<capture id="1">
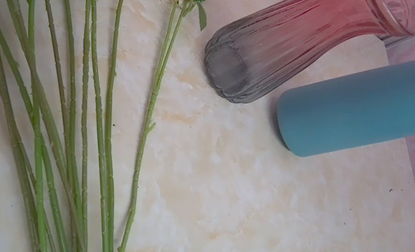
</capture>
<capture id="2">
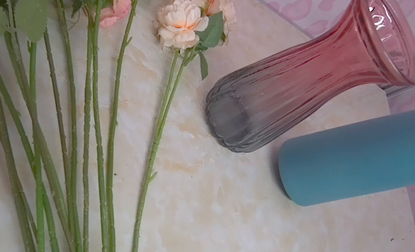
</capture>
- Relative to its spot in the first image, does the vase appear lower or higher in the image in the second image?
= lower
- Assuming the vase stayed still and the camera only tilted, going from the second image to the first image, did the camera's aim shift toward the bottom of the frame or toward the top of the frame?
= toward the bottom of the frame
